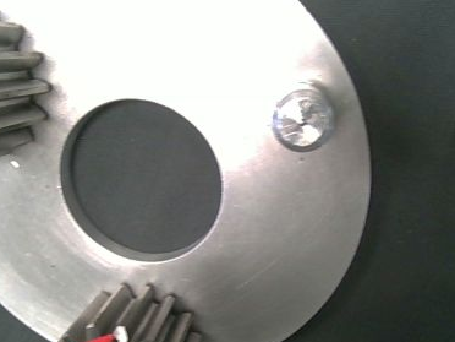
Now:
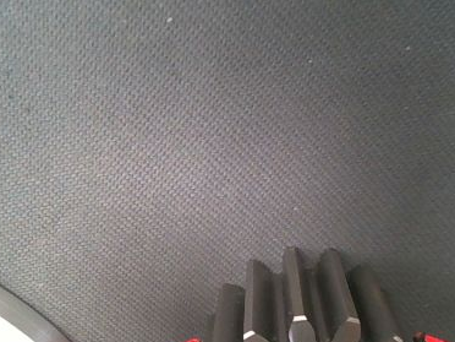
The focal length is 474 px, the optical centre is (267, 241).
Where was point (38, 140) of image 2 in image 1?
out of view
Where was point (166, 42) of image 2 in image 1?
out of view
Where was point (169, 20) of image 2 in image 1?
out of view
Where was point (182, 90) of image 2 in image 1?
out of view
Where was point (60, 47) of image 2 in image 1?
out of view
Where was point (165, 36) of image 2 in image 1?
out of view
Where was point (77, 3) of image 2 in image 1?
out of view
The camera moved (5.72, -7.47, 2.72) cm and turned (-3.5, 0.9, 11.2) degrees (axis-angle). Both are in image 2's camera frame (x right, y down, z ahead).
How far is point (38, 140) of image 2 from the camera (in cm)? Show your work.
In image 1: out of view, so can't triangulate
Depth by eye ~ 8.5 cm
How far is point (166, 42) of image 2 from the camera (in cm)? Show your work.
In image 1: out of view, so can't triangulate
Depth by eye ~ 7.8 cm
